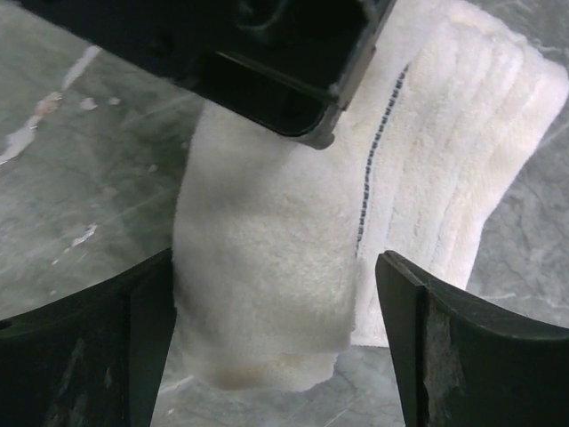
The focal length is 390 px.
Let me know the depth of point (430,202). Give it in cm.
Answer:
About 17.6 cm
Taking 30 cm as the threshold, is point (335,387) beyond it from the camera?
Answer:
No
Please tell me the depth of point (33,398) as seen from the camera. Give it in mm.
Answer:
About 66 mm
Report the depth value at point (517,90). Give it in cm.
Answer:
About 15.5 cm
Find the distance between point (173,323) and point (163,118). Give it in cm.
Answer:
About 7.5 cm
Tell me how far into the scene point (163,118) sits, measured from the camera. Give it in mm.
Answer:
About 146 mm
